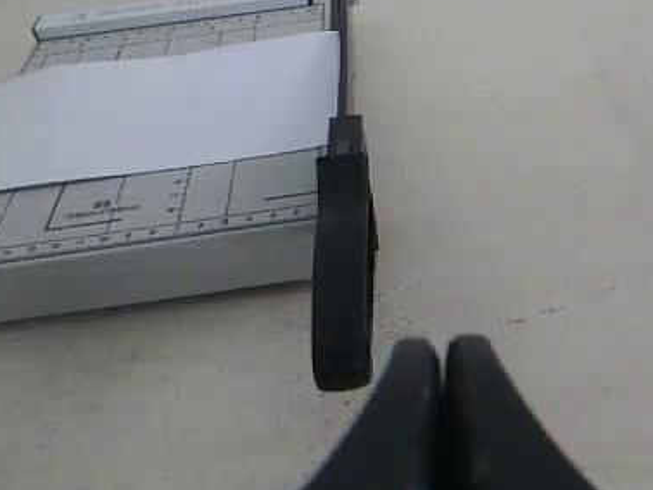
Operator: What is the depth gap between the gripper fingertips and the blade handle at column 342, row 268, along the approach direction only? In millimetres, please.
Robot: 155 mm
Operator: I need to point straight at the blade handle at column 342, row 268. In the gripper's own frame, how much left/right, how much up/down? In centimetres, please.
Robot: left by 3.2 cm and down by 5.8 cm
